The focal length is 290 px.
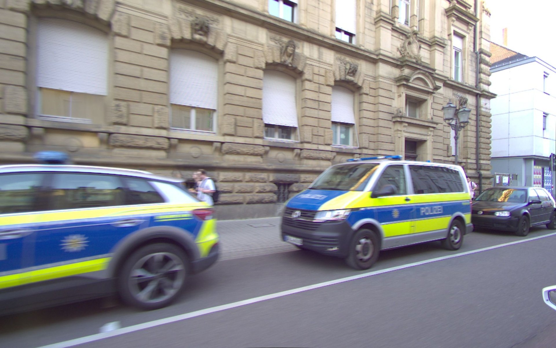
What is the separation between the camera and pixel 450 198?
21.1ft

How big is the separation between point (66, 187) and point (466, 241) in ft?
27.0

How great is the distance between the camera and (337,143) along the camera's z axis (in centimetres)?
1392

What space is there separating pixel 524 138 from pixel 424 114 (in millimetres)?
15099

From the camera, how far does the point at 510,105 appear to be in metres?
25.2

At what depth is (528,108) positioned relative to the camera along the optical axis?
24.1m

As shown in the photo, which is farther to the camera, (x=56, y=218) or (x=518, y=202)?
(x=518, y=202)

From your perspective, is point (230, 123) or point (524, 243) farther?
point (230, 123)

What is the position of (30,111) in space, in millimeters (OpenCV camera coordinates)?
(-6775, -1686, 7751)

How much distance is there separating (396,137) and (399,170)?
9.95 m

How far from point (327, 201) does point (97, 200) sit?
3.33 meters

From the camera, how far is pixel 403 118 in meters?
14.7

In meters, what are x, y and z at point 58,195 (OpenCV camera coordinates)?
(-2.30, 0.20, 2.96)

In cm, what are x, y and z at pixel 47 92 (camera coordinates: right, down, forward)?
(-671, -231, 824)

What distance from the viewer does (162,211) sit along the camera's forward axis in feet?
11.2

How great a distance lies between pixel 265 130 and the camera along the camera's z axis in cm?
1188

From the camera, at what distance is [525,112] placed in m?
24.3

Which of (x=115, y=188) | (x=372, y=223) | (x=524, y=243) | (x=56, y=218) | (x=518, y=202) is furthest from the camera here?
(x=518, y=202)

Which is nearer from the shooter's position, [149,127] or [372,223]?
[372,223]

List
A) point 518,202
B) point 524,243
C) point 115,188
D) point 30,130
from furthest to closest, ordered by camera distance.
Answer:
1. point 518,202
2. point 30,130
3. point 524,243
4. point 115,188

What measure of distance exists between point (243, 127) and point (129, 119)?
148 inches

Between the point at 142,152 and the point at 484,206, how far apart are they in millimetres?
10714

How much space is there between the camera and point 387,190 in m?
5.05
